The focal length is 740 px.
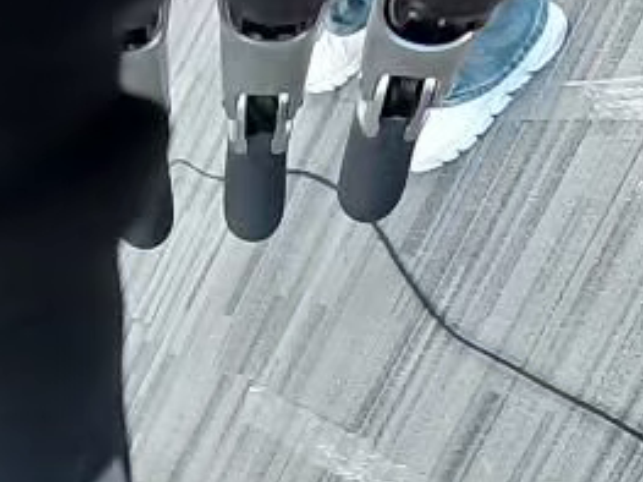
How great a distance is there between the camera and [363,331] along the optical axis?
104.3 cm

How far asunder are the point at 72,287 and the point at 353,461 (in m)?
0.93

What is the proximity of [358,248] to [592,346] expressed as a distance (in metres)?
0.39

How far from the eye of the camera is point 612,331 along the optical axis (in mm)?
822

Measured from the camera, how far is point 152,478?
118.4 cm

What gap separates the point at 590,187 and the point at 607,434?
0.29 m

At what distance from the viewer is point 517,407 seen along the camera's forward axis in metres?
0.84

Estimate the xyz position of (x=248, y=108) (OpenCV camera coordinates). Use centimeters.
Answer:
(-1.6, -2.7, 16.6)

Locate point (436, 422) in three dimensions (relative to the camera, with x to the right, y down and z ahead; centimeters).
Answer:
(13.5, 21.2, 89.5)

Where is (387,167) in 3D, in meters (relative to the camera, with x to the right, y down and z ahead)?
(0.014, -0.016, 0.181)

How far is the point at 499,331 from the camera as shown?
0.91 meters

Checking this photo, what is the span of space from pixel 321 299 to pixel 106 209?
1.07 meters

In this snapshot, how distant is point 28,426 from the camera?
2.18 inches

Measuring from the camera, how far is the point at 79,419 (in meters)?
0.06

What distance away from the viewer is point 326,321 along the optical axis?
1103 mm

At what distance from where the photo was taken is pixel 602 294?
85.4 centimetres

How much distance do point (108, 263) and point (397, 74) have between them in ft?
0.34
